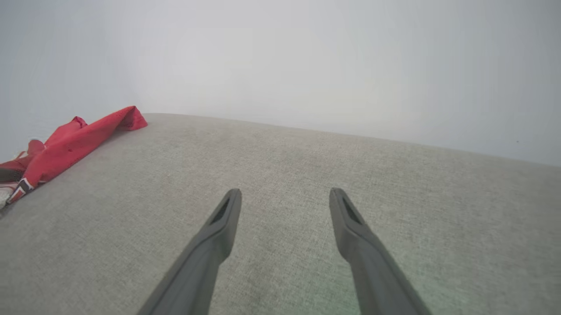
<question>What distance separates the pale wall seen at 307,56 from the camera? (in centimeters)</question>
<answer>40.6 cm</answer>
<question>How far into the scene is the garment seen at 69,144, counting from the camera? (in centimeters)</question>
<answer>31.5 cm</answer>
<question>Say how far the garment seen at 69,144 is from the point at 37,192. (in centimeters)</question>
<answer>7.9 cm</answer>
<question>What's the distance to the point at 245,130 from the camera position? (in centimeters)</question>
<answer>33.7 cm</answer>
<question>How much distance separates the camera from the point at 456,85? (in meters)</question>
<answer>0.330 m</answer>
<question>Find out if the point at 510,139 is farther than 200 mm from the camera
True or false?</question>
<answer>true</answer>
